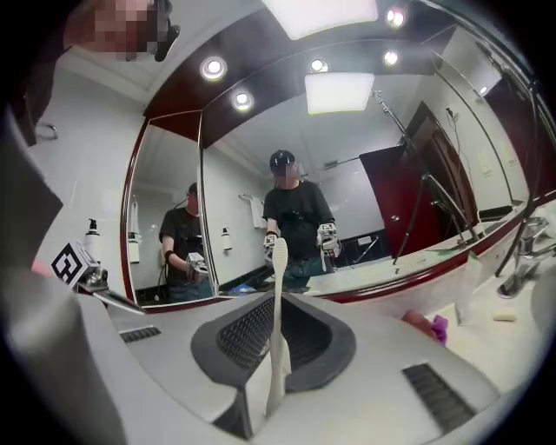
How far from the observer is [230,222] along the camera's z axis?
106.9 cm

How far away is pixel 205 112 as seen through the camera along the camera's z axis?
2.052 feet

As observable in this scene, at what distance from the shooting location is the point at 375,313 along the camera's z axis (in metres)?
0.23

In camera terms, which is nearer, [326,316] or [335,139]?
[326,316]

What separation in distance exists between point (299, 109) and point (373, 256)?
2423 mm

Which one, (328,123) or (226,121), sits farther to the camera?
(328,123)

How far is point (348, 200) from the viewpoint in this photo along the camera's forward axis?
2117 mm

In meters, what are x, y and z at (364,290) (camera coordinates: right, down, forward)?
(0.199, 0.152, 0.257)

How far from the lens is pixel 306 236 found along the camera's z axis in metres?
0.94

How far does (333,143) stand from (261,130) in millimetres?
959

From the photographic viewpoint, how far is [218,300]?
0.42m

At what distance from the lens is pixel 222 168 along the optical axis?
1.14 meters

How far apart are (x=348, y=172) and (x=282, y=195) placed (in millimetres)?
1782

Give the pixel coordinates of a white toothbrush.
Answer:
(276,286)

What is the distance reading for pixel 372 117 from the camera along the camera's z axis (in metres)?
1.04

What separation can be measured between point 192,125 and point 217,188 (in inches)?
20.32

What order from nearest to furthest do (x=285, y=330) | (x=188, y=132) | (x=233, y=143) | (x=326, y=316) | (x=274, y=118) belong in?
(x=326, y=316) → (x=285, y=330) → (x=188, y=132) → (x=274, y=118) → (x=233, y=143)

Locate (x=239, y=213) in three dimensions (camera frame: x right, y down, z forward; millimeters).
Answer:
(-381, -118, 1218)
